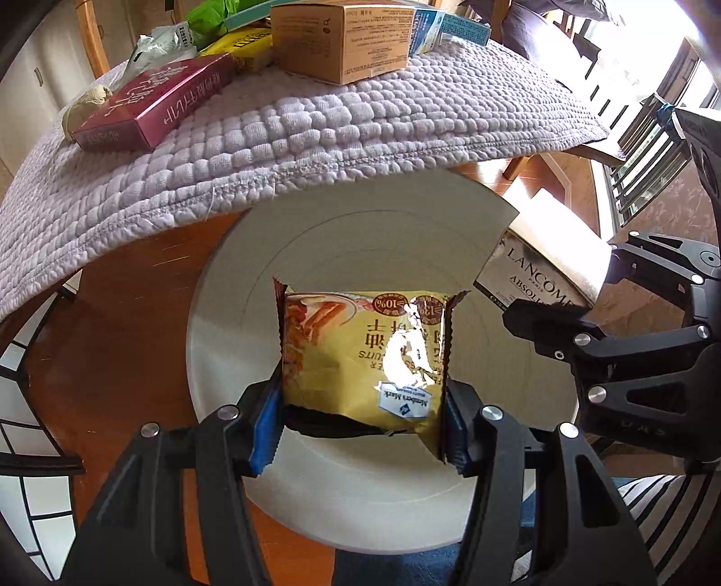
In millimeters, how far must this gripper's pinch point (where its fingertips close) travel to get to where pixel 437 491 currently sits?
142

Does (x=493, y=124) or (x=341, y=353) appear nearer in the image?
(x=341, y=353)

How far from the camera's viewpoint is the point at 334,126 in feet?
0.320

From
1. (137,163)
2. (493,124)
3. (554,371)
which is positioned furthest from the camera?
(554,371)

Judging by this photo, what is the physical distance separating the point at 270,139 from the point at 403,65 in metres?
0.104

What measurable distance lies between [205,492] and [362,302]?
81mm

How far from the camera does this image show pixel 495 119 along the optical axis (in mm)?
117

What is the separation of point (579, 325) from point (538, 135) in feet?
0.393

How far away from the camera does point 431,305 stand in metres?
0.104

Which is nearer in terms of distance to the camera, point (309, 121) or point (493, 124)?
point (309, 121)

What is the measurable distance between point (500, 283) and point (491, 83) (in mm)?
161

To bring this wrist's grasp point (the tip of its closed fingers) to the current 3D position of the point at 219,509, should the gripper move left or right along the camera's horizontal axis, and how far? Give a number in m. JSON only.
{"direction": "left", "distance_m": 0.029}

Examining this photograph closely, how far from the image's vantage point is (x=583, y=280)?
0.293 feet

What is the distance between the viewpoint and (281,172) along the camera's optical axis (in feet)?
0.299

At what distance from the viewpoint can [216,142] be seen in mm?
89

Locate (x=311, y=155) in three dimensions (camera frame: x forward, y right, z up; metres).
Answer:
(0.095, -0.017, 0.053)

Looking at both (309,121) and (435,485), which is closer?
(309,121)

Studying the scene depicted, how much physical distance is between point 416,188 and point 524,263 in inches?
4.98

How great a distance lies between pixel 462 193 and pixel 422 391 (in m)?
0.179

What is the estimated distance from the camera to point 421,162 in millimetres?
105

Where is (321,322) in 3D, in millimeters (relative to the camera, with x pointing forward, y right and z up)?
(96, -13, -10)

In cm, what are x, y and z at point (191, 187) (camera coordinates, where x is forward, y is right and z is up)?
(8.4, -6.2, 4.0)

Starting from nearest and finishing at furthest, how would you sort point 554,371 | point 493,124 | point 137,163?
point 137,163 < point 493,124 < point 554,371

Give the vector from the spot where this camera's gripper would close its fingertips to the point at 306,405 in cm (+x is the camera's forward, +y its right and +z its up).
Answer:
(-4.9, -1.6, 0.0)

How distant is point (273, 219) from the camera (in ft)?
0.590

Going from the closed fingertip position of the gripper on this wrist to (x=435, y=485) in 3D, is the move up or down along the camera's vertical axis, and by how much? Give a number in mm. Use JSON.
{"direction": "down", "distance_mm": 117}

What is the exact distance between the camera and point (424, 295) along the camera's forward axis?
0.107 meters
